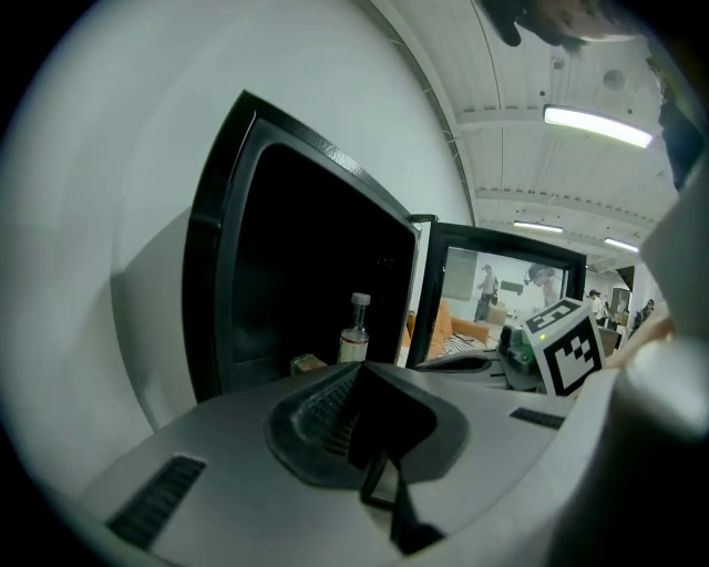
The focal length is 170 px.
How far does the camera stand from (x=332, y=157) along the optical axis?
5.82 inches

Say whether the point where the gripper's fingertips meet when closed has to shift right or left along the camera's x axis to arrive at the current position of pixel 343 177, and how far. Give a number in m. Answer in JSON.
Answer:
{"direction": "left", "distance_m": 0.023}

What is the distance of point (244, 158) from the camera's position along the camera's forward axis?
8.9 cm

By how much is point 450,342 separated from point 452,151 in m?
2.460

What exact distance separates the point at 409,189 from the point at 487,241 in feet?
2.973

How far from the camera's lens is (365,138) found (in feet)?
2.073

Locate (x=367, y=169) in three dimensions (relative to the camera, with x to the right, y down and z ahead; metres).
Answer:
(0.043, -0.509, 0.684)

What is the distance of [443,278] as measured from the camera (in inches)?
13.07

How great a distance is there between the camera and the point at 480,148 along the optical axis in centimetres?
168.0

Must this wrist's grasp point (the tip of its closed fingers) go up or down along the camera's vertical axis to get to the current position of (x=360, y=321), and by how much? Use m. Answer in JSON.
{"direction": "down", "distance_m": 0.033}

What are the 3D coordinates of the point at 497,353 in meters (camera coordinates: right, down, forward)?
(0.162, 0.085, 0.152)

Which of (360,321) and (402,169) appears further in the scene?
(402,169)

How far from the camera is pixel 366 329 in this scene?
14.10 inches

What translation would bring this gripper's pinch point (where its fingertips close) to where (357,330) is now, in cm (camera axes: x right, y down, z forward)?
(-0.9, 5.2, 23.6)

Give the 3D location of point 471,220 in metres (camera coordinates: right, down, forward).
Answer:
(2.919, -1.551, 3.703)

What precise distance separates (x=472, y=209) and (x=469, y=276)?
4.222m

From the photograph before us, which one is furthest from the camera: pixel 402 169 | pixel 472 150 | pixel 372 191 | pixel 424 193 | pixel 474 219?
pixel 474 219

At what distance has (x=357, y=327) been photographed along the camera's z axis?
0.348m

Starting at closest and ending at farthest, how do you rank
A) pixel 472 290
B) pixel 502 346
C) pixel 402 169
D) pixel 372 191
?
pixel 502 346, pixel 372 191, pixel 472 290, pixel 402 169

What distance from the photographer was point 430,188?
4.288ft

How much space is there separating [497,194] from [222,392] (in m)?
4.193

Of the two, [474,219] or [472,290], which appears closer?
[472,290]

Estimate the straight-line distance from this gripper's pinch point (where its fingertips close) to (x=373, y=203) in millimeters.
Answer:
191

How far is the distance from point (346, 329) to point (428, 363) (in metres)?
0.204

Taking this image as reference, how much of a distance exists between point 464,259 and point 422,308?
0.140 metres

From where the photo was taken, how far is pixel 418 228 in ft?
1.126

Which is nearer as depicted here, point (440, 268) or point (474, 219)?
point (440, 268)
